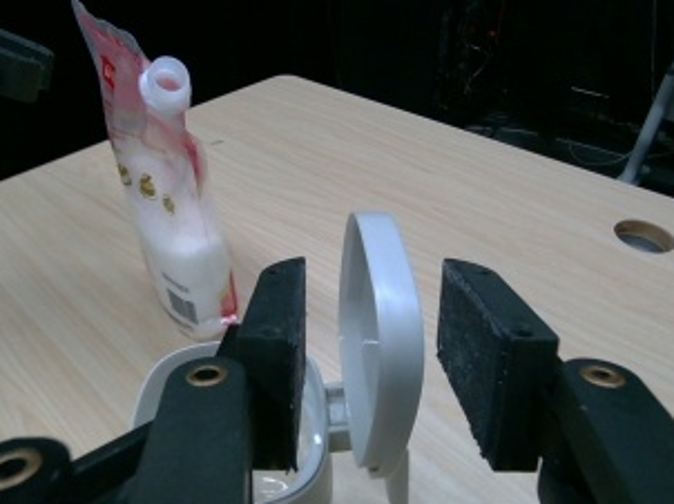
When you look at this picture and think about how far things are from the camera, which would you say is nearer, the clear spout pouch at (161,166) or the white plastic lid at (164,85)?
the white plastic lid
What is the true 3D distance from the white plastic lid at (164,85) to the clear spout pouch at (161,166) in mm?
58 millimeters
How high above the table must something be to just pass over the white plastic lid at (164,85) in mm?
198 millimeters
